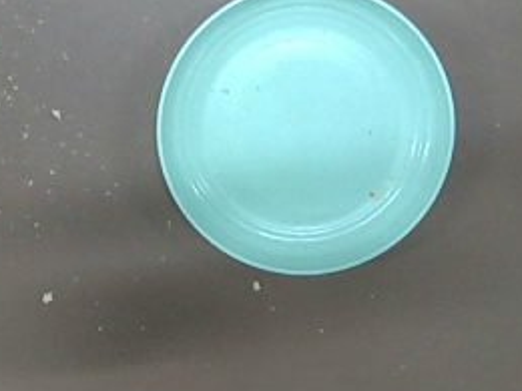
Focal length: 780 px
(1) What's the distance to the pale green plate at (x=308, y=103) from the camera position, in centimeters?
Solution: Around 53.8 cm
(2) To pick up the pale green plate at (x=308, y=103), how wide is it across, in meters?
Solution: Around 0.200 m
